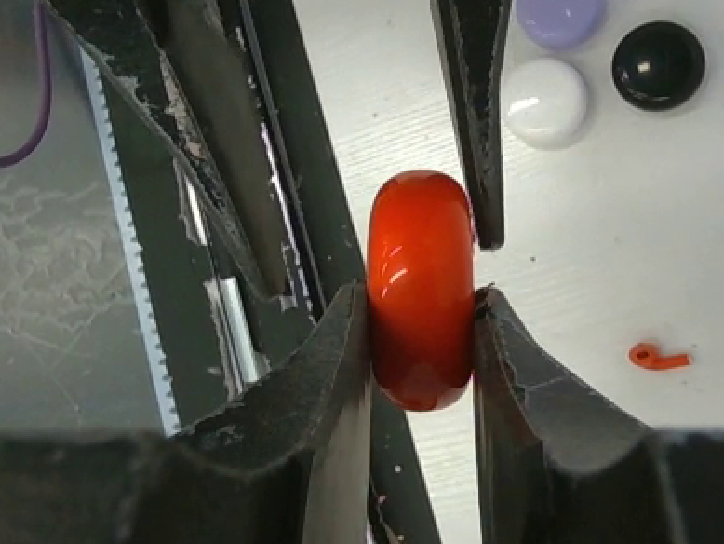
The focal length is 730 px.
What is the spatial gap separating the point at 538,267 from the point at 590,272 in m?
0.03

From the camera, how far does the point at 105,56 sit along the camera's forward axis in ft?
0.42

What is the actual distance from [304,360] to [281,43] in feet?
1.35

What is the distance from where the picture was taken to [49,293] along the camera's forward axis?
546 mm

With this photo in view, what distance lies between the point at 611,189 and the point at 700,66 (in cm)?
8.1

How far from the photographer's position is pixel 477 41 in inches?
5.02

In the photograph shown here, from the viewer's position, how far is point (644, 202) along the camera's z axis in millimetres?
388

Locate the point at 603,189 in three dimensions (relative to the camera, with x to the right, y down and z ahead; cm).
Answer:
(13.6, -4.7, 39.7)

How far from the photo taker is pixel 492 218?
151mm

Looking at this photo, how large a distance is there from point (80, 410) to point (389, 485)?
0.23 m

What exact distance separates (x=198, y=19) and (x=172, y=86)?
2.0 cm

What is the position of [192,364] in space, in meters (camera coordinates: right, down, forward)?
(-0.110, 0.060, 0.498)

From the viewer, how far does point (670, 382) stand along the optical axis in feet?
1.26

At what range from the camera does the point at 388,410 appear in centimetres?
45.8

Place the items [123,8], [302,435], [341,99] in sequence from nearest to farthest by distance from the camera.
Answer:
[302,435]
[123,8]
[341,99]

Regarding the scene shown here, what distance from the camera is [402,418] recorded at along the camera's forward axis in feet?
1.48

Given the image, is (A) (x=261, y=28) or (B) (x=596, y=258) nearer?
(B) (x=596, y=258)

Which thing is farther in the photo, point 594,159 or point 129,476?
point 594,159

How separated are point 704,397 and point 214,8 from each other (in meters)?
0.33

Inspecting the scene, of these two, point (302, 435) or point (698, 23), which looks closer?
point (302, 435)

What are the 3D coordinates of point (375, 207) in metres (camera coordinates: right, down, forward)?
(0.003, -0.013, 0.142)

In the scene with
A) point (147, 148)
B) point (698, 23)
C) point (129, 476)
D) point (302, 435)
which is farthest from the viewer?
point (147, 148)

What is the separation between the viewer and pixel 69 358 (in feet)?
1.77
